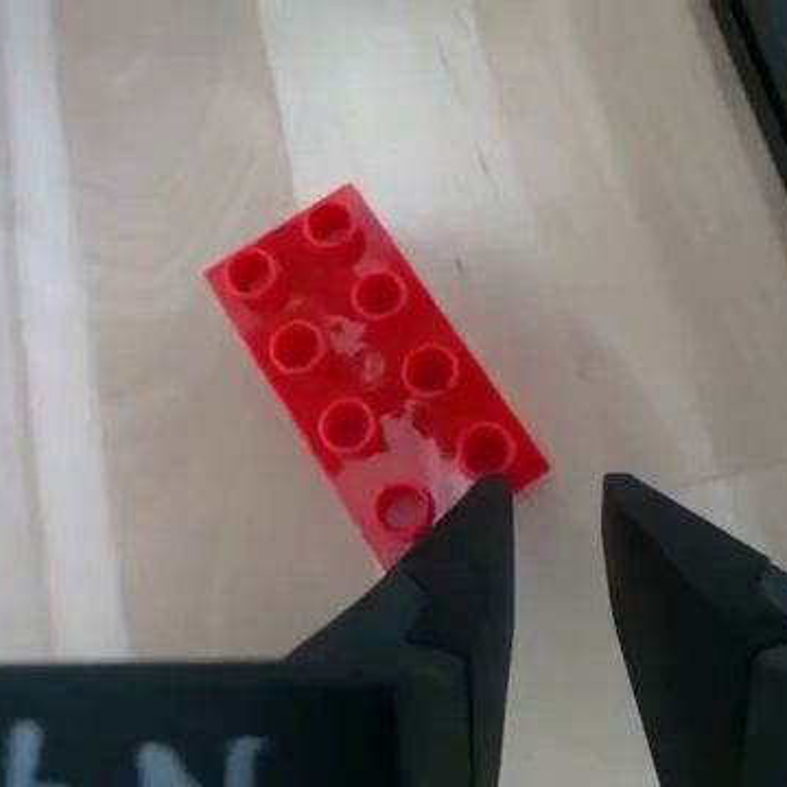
Tell me if the tool tip is pointed at the red block at [407, 423] with no more than 16 mm of miss.
1: Yes 2: No
Answer:
2
distance from camera to the red block at [407, 423]?
1: 126 mm 2: 66 mm
Answer:
1
